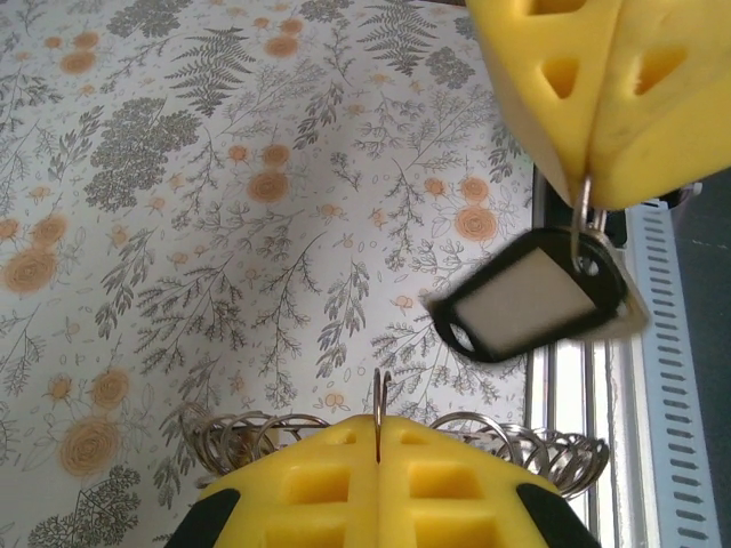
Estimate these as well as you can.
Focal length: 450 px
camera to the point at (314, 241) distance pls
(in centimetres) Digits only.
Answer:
40.5
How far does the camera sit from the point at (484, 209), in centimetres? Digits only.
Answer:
42.5
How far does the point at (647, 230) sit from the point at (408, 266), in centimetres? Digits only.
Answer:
23.2
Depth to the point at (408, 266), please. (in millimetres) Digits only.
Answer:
394
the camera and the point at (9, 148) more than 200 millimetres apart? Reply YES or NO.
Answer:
YES
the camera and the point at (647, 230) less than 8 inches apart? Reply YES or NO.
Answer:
NO
